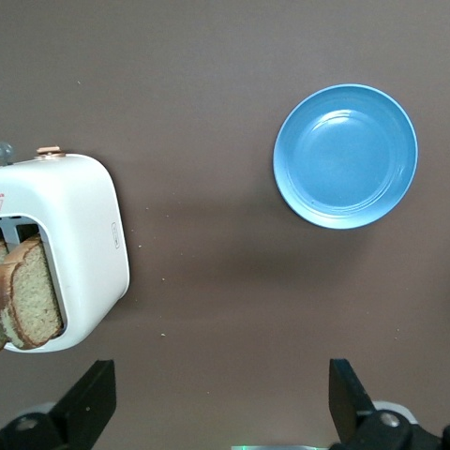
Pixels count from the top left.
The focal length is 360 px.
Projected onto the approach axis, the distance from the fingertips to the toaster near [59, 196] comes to 23.9 cm.
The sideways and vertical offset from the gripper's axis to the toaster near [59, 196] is 19.5 cm left and 7.7 cm up.
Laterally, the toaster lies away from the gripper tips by 19.5 cm left.
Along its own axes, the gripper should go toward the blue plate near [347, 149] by 15.3 cm right and 14.4 cm up.
